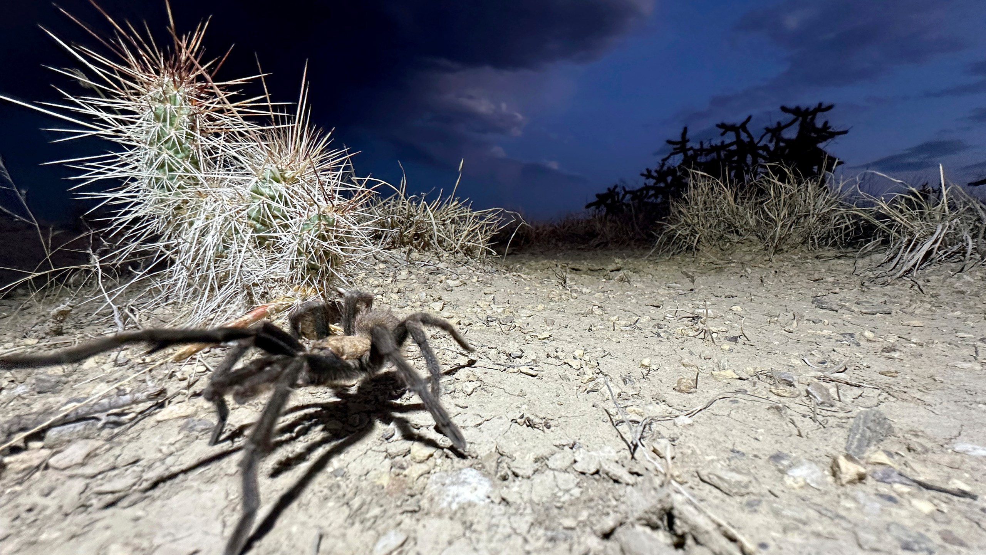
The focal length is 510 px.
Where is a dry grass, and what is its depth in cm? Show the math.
Location: (758, 214)
Edges: (668, 220), (851, 212)
Span in the image = sqrt((851 - 668)**2 + (220 - 212)**2) = 183 px
Physical span ~ 27.0 cm
Depth = focal length * physical span / span in the image = 510 * 27.0 / 183 = 75.2 cm
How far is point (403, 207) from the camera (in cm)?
65.3
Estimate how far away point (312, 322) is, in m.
0.363
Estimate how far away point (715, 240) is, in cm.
76.9
